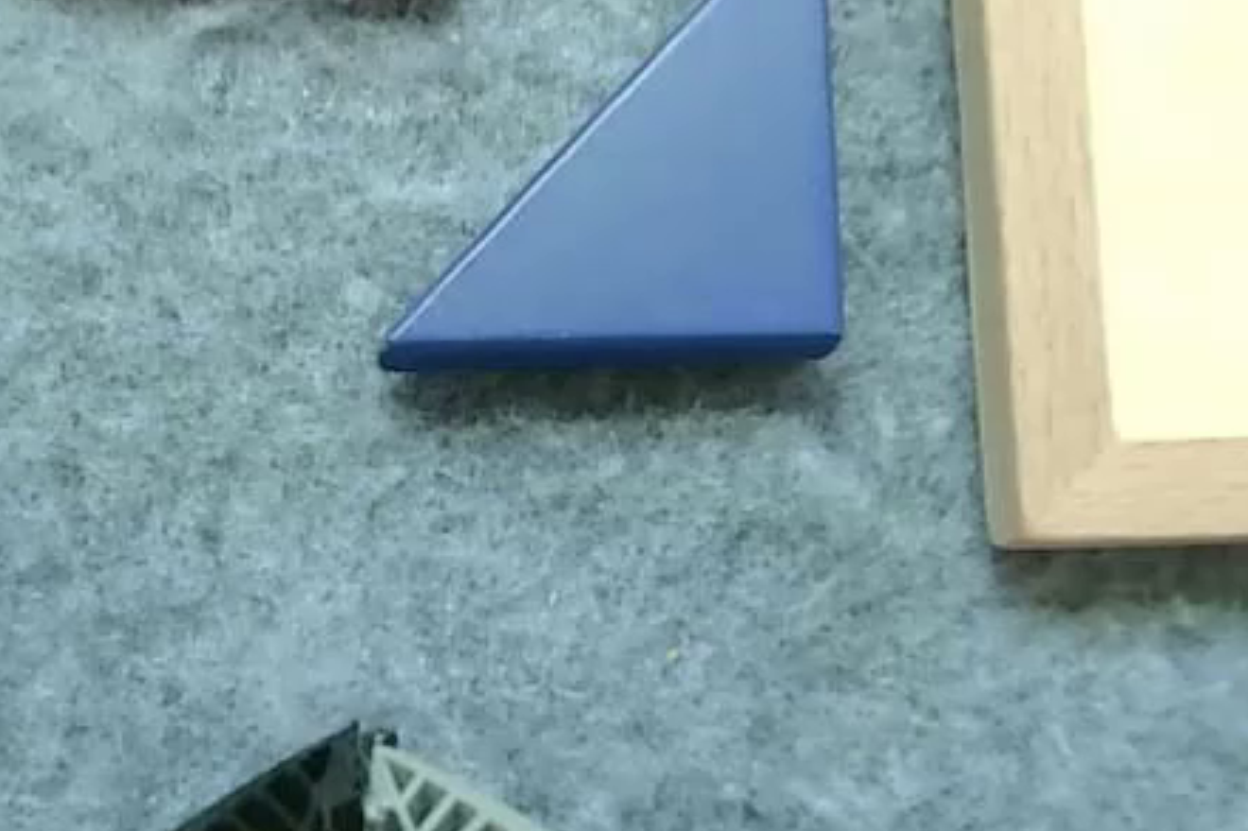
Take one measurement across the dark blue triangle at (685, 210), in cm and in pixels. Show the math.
Real size ~ 3.4 cm
Edges: (591, 121), (832, 349)
Apparent size = sqrt((832 - 591)**2 + (349 - 121)**2) = 332 px
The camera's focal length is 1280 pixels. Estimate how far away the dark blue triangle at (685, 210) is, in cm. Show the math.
Distance from the camera = focal length * real size / apparent size = 1280 * 3.4 / 332 = 13.1 cm
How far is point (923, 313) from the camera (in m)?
0.136
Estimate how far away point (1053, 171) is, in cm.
12.8
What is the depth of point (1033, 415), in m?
0.126
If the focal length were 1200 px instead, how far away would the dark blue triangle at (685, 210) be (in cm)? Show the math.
Distance from the camera = focal length * real size / apparent size = 1200 * 3.4 / 332 = 12.3 cm
